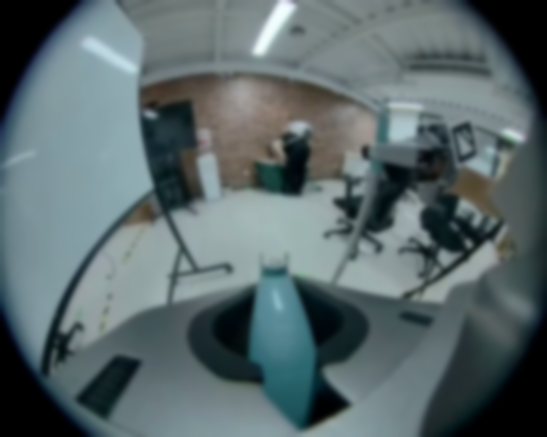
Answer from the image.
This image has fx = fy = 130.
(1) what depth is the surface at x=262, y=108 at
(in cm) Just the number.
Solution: 204
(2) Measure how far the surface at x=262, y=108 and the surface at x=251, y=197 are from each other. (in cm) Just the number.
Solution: 177
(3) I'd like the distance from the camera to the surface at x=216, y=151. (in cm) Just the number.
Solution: 216
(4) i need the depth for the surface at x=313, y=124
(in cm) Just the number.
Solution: 255
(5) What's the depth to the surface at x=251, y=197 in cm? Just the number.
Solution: 234
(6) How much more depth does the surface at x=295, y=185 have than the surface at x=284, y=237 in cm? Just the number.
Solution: 100
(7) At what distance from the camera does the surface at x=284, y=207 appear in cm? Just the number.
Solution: 199
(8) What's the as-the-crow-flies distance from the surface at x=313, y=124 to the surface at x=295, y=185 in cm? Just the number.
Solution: 166
